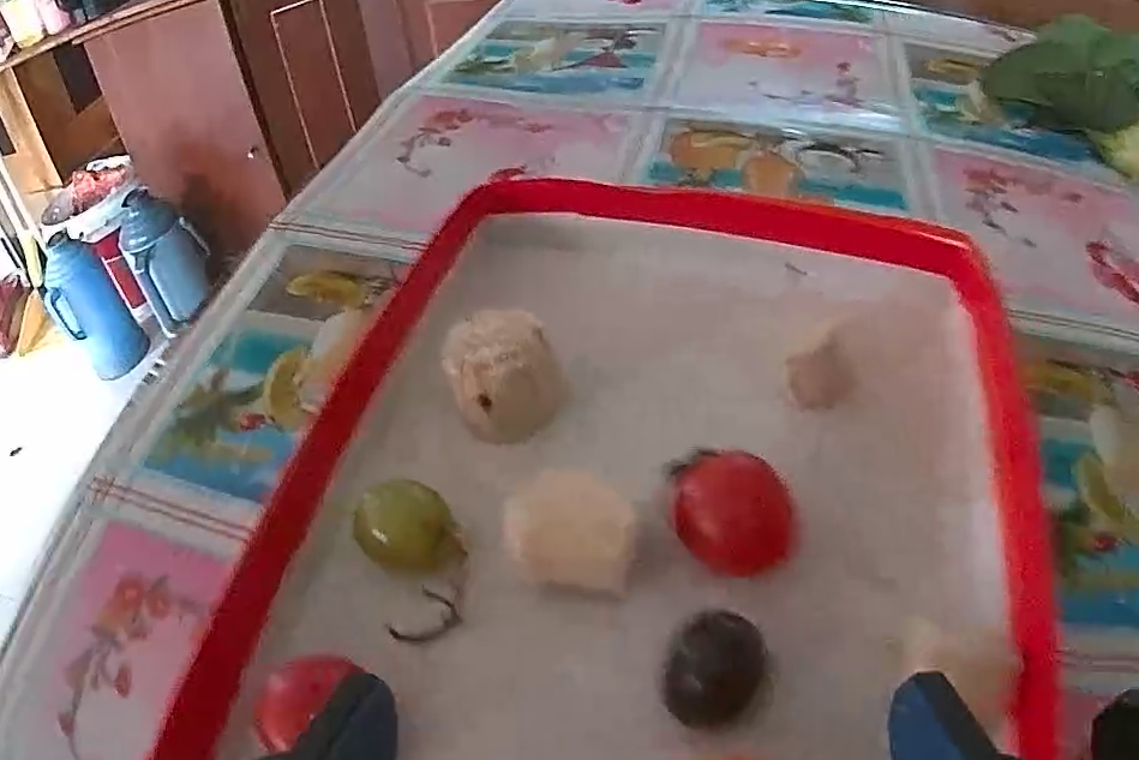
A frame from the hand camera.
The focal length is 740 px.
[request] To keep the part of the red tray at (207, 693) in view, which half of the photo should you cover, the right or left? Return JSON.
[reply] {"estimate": "right"}
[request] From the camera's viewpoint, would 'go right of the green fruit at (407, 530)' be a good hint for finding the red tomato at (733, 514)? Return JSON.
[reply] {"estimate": "yes"}
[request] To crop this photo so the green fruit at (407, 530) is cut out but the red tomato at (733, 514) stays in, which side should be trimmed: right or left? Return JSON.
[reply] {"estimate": "left"}
